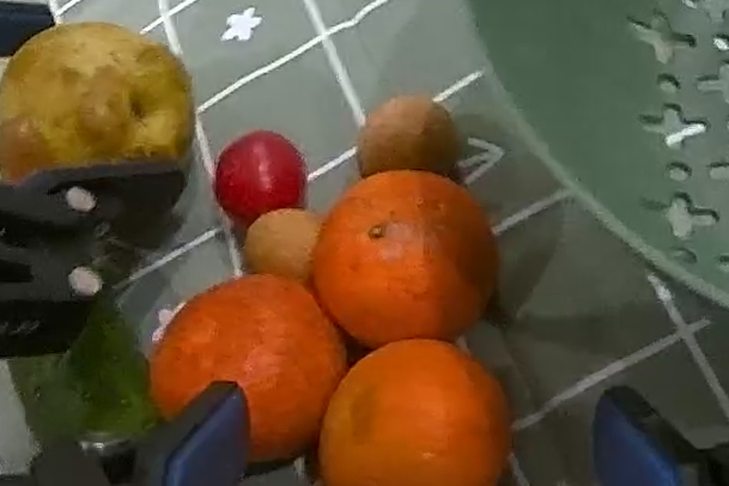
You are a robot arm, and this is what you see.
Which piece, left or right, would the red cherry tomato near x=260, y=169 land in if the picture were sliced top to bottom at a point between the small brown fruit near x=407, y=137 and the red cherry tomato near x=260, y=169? left
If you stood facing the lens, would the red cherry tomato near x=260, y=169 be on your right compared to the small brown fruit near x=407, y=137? yes
